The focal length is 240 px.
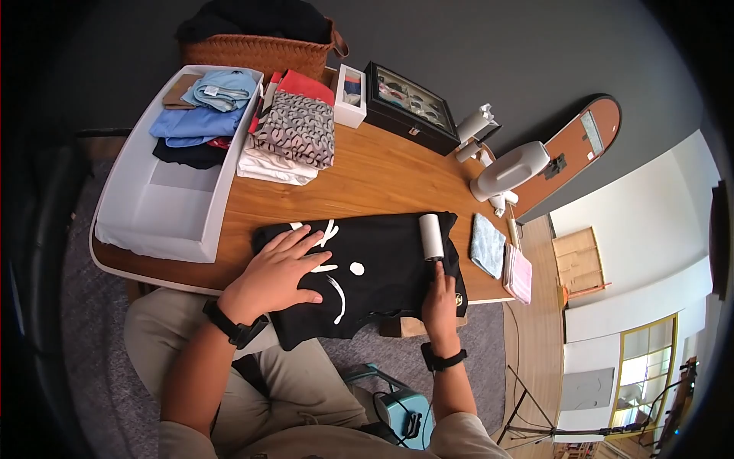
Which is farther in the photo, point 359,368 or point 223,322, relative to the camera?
point 359,368

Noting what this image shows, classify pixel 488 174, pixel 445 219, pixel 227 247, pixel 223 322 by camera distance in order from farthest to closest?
pixel 488 174 > pixel 445 219 > pixel 227 247 > pixel 223 322

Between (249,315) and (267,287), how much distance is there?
0.047m

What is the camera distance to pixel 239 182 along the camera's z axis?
1.295ft

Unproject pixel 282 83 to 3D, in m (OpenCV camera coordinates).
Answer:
(-0.180, -0.326, 0.384)

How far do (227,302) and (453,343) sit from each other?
0.423 metres

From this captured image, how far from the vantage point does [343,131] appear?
57.2 centimetres

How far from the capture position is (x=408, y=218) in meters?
0.553

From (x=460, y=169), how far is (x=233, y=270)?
777 millimetres

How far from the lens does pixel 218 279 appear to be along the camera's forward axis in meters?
0.326

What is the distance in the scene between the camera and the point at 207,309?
0.247 meters

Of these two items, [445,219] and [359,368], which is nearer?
[445,219]

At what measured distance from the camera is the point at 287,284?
0.323 metres

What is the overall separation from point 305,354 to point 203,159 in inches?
18.90

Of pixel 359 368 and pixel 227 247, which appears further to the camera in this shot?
pixel 359 368

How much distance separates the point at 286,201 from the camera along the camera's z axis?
435 millimetres

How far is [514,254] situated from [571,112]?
1042 mm

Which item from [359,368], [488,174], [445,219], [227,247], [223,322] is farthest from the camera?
[359,368]

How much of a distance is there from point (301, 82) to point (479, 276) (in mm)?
692

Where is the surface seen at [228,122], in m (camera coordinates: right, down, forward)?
(-0.240, -0.201, 0.309)

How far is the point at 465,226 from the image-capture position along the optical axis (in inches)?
27.06

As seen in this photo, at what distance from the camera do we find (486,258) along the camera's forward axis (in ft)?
2.176

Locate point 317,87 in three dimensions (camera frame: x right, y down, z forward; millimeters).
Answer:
(-116, -337, 430)
